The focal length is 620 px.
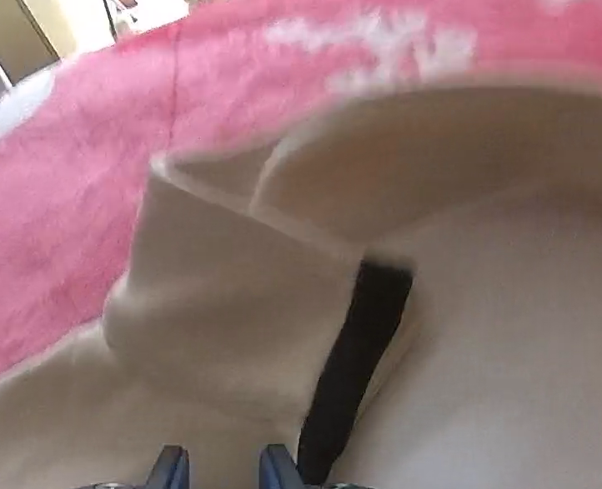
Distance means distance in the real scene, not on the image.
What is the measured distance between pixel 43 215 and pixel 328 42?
186 mm

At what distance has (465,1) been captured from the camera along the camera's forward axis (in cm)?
32.9

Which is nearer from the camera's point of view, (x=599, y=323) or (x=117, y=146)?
(x=599, y=323)

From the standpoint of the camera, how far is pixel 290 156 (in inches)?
7.66

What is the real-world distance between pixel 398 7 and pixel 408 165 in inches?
7.42

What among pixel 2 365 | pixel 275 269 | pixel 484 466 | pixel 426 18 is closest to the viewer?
pixel 484 466

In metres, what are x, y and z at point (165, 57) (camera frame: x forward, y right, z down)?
(0.410, -0.090, -0.131)

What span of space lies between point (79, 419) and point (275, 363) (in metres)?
0.060

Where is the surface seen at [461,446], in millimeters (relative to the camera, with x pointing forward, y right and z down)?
(152, 43, 51)

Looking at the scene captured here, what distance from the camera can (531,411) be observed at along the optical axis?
15.1cm

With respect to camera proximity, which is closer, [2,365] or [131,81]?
[2,365]

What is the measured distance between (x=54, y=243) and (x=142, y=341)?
0.148m

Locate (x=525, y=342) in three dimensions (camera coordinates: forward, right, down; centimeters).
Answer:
(16.6, 6.4, 2.6)

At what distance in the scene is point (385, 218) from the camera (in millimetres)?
202

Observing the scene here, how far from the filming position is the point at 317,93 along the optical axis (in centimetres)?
30.6

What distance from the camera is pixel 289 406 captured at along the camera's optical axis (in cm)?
16.5

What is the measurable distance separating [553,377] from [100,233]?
0.701 ft

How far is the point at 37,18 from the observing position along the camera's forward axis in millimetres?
1743

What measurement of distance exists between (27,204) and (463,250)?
0.256 m

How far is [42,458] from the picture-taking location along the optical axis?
165 millimetres

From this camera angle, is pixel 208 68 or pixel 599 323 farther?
pixel 208 68

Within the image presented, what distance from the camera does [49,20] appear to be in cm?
183.0

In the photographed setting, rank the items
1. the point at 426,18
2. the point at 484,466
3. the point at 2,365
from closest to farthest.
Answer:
the point at 484,466
the point at 2,365
the point at 426,18
